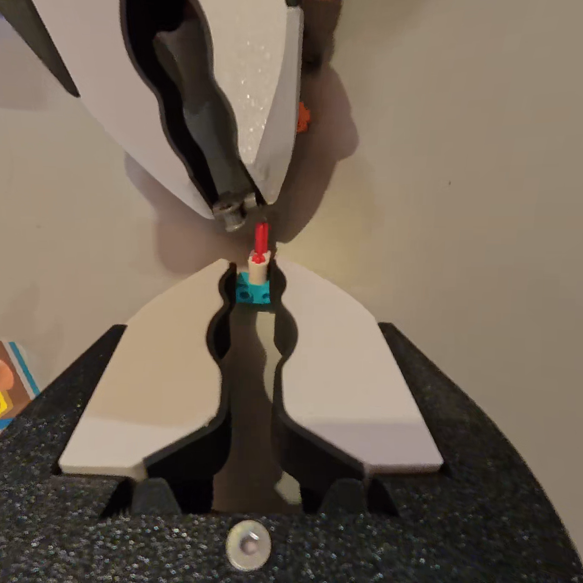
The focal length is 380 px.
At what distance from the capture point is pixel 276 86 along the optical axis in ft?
0.339

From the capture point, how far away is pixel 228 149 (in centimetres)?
16.4

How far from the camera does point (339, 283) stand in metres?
0.148

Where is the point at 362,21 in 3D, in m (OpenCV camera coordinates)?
(0.030, -0.121, 0.172)

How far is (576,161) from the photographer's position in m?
0.151

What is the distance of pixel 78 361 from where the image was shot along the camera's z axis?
79 mm

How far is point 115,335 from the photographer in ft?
0.287

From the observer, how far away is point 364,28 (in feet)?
0.563

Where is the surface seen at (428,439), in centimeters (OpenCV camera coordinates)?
(2.4, 2.7, 7.1)

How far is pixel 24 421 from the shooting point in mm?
65

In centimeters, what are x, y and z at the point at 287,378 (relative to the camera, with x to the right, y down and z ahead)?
(-0.2, 1.9, 8.0)

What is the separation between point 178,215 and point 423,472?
134 millimetres

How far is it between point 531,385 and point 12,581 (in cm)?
14.7

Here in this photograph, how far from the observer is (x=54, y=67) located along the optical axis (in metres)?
0.104

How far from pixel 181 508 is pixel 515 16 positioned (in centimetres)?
23.6
